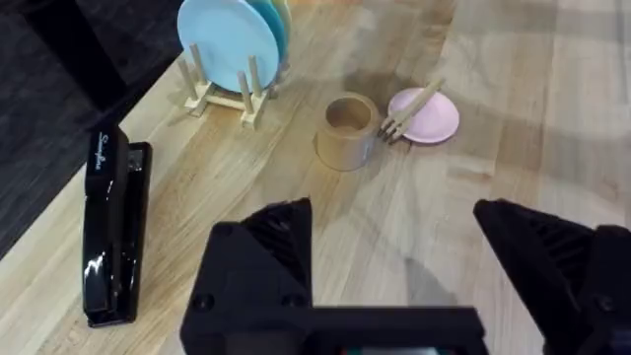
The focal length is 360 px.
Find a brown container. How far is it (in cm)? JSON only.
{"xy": [345, 138], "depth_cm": 33.3}
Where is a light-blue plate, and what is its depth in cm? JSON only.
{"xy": [272, 18], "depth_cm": 35.8}
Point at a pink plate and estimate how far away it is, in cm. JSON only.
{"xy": [437, 118], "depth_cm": 40.9}
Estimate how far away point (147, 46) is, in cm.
155.1
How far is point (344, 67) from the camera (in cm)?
45.8
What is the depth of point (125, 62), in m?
1.501
